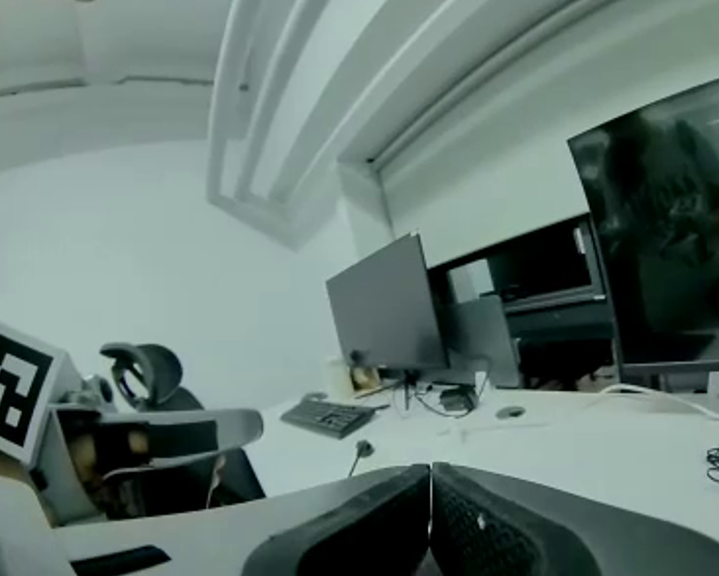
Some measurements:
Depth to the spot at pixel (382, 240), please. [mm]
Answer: Roughly 1370 mm.
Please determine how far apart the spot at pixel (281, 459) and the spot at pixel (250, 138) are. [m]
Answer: About 1.358 m.
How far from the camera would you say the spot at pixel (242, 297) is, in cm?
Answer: Somewhere near 177.8 cm.
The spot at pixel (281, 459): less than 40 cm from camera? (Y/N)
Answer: N
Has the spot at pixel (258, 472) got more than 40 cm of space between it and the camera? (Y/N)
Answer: Y
